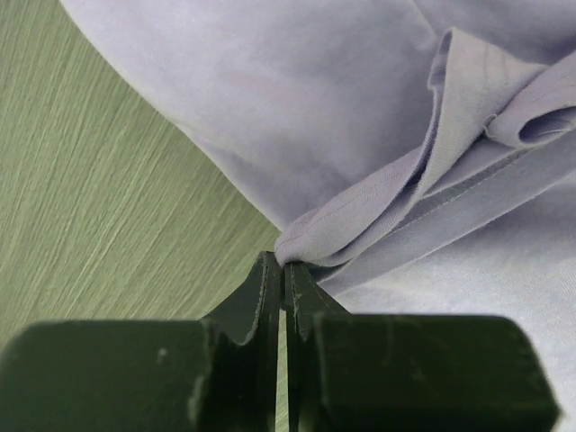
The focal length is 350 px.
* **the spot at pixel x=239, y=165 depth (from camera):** 18.6cm.
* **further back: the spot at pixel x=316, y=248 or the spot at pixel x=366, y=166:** The spot at pixel x=366, y=166.
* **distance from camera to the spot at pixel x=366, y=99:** 16.1cm.
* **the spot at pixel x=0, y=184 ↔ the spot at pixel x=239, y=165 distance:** 18.5cm.
